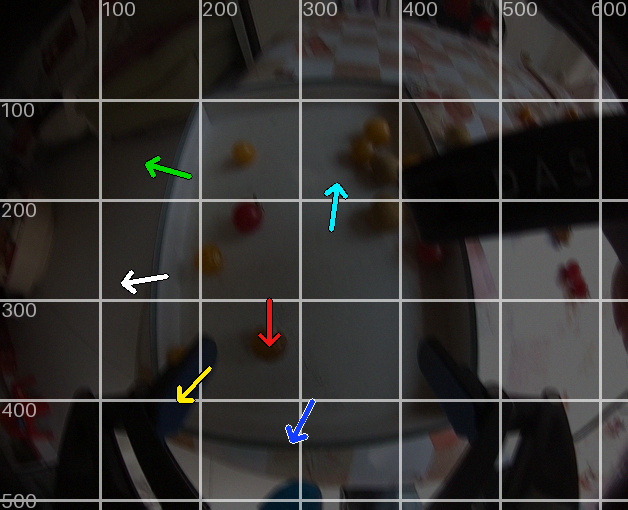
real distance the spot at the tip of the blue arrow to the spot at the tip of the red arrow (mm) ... 61
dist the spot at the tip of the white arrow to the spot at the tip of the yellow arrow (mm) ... 1069
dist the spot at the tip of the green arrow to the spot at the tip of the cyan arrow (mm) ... 1255
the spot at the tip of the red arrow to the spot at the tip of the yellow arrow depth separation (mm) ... 70
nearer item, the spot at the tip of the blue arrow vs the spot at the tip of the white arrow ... spot at the tip of the blue arrow
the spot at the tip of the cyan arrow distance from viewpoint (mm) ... 183
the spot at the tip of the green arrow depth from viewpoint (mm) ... 939
